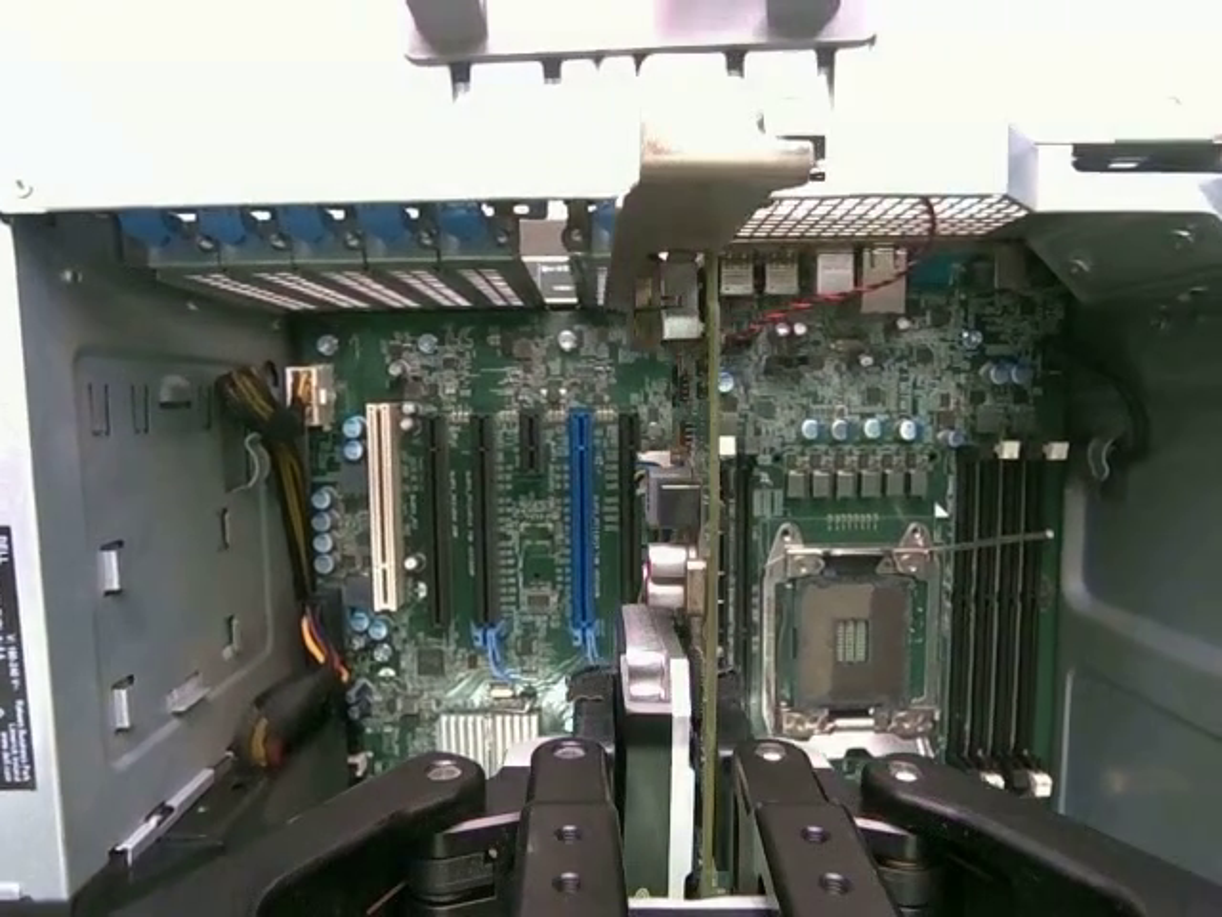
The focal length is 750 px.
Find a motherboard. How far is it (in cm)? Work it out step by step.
Pixel: (510, 457)
Opposite edges: (312, 516), (1057, 507)
Apparent size = √((1057 − 312)² + (516 − 507)²) = 745 px
Real size ≈ 31.3 cm
Distance = focal length × real size / apparent size = 750 × 31.3 / 745 = 31.5 cm
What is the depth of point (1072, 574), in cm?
31.7
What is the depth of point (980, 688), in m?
0.321
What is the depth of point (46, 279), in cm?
17.6
